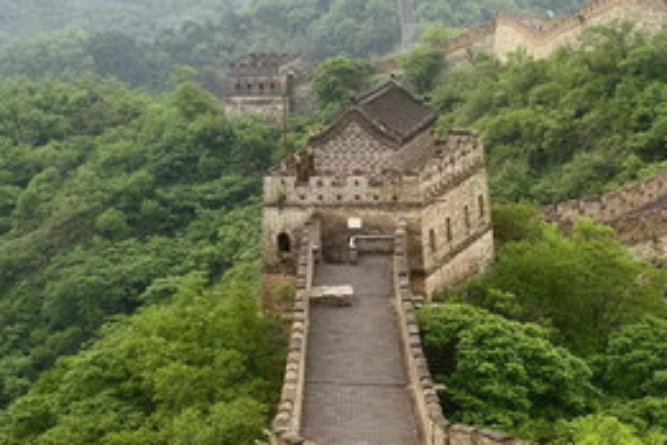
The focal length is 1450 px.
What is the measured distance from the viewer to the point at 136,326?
102 feet

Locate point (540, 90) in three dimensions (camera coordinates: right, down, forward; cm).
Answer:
(733, -467, 5108)

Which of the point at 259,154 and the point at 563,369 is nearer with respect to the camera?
the point at 563,369

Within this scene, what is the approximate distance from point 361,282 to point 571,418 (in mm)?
5398

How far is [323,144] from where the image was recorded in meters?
33.2

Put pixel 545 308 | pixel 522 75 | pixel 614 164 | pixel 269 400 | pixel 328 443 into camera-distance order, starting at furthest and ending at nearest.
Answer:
pixel 522 75 → pixel 614 164 → pixel 545 308 → pixel 269 400 → pixel 328 443

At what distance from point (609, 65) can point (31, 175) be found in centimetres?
3001

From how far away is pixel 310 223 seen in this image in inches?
1099

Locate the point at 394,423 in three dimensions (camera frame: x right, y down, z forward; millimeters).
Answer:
(873, 2848, 20622)

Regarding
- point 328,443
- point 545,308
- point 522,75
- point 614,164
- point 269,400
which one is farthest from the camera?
point 522,75

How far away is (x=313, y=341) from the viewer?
23836 millimetres

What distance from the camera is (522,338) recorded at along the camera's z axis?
23.6 metres

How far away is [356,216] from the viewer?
27.8m

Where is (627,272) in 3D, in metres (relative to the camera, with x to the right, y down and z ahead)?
(5.84, 0.99, 28.56)

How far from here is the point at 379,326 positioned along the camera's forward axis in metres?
24.4

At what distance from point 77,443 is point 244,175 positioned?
118 ft

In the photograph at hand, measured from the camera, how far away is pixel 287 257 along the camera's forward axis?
2803cm

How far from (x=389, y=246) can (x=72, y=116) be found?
1959 inches

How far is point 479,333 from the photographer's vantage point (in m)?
23.5

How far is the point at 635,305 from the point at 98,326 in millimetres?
22284

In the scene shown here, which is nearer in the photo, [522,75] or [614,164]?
[614,164]

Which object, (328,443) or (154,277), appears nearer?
(328,443)

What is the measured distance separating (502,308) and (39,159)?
4592 cm
